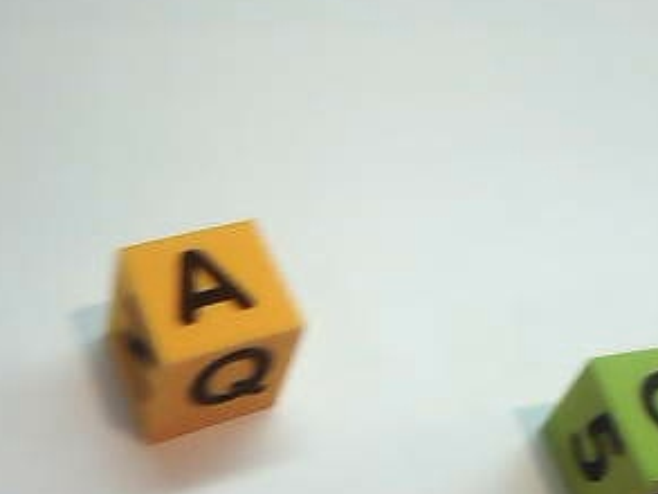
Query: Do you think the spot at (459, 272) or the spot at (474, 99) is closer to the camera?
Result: the spot at (459, 272)
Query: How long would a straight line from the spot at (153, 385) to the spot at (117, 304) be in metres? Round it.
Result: 0.04m
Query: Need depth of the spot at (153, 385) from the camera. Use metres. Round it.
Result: 0.35m
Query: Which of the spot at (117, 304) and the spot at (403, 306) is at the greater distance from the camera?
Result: the spot at (403, 306)
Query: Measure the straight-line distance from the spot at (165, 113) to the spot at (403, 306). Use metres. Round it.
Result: 0.14m
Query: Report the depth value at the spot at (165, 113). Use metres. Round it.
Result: 0.47m
